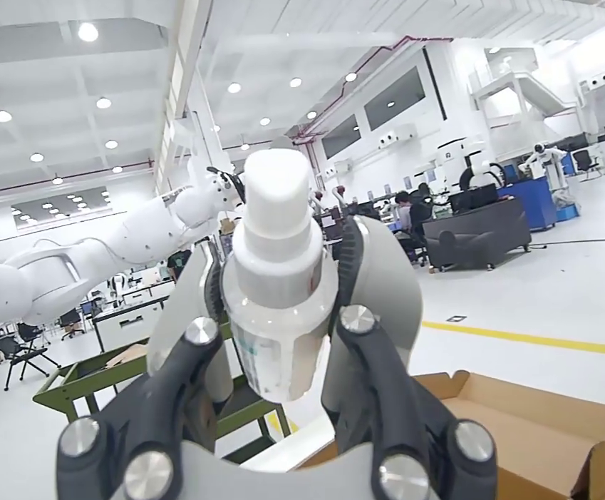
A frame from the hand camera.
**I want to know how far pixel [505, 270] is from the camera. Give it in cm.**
Approximately 316 cm.

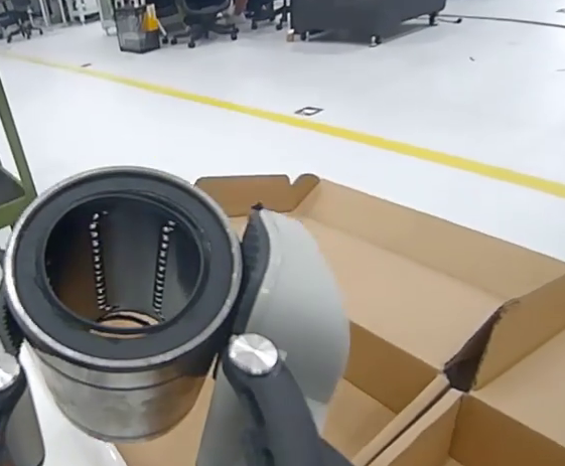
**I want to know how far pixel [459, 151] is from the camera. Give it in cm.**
Approximately 209 cm.

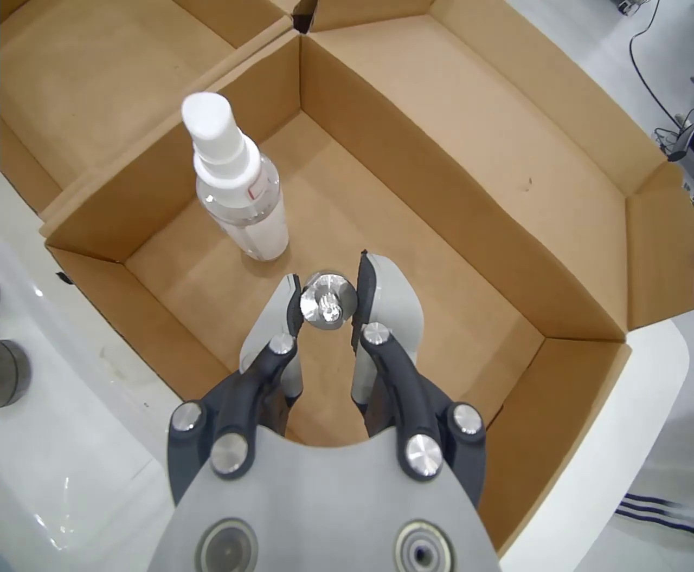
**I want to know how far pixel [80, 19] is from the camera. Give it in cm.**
Approximately 22 cm.

